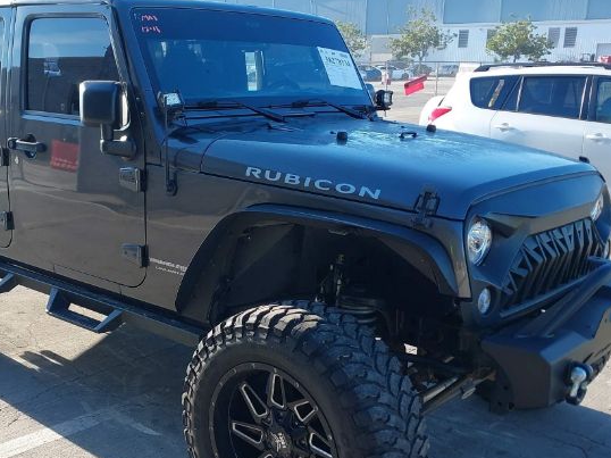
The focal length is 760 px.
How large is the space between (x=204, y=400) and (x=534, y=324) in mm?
1286

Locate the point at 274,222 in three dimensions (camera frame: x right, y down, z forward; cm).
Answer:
(-12, -3, 300)

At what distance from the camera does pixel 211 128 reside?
343 cm

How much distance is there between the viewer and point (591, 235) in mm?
3526

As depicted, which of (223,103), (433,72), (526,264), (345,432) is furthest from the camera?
(433,72)

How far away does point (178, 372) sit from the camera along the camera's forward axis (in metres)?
4.64

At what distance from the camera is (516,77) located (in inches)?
356

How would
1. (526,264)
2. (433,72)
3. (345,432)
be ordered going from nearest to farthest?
(345,432)
(526,264)
(433,72)

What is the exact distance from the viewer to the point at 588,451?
390cm

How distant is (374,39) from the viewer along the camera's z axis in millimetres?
76305

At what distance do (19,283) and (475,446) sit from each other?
267 centimetres

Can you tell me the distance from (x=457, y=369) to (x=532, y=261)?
52cm

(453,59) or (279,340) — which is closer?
(279,340)

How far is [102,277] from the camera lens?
12.3ft

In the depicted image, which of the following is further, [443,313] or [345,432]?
[443,313]

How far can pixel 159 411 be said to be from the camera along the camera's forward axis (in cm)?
410

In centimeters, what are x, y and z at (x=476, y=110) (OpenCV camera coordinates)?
(201, -139, 923)

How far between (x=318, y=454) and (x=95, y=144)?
181 cm

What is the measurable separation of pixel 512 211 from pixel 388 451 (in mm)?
1004

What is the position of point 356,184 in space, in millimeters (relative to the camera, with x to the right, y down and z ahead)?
(183, -161, 2811)

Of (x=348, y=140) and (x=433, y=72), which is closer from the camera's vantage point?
(x=348, y=140)

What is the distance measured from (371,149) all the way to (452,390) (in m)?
1.01

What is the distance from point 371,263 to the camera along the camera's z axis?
10.6 ft
